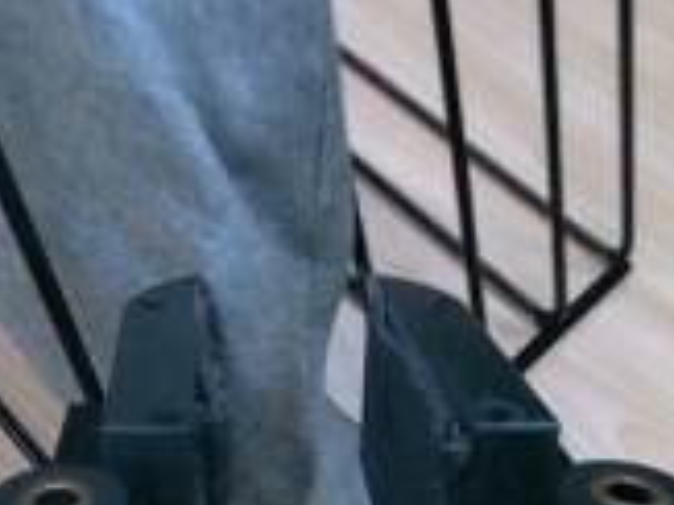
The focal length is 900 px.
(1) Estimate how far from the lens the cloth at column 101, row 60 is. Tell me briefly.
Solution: The cloth at column 101, row 60 is at a depth of 126mm.
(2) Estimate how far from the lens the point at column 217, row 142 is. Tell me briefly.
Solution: The point at column 217, row 142 is at a depth of 135mm.
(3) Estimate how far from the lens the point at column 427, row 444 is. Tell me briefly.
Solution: The point at column 427, row 444 is at a depth of 82mm.
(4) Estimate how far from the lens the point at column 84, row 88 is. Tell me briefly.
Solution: The point at column 84, row 88 is at a depth of 131mm.
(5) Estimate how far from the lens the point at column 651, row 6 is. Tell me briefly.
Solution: The point at column 651, row 6 is at a depth of 332mm.
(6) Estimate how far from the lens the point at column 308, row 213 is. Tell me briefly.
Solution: The point at column 308, row 213 is at a depth of 140mm.
